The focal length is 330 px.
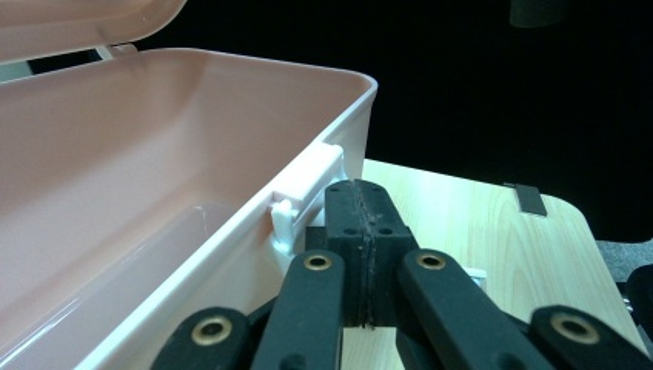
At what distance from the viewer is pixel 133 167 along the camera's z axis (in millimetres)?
229

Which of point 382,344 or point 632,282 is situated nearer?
point 382,344

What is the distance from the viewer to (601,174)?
26.50 inches

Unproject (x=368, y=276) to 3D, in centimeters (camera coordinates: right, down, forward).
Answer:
(1.0, 2.1, 7.7)

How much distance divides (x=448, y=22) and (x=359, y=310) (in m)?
0.673

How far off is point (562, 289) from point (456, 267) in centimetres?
21.9

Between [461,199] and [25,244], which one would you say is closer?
[25,244]

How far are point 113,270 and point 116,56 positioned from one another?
0.138 metres

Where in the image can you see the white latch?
(307, 185)

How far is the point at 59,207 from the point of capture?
19.1cm

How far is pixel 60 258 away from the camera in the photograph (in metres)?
0.198

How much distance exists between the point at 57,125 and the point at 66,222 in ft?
0.191

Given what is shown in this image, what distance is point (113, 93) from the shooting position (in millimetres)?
204

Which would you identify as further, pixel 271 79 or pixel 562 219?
pixel 562 219

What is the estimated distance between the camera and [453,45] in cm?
63.2

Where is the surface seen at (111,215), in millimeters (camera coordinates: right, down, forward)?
(-143, 21, 222)

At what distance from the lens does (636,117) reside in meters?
0.604

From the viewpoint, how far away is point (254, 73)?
0.699ft
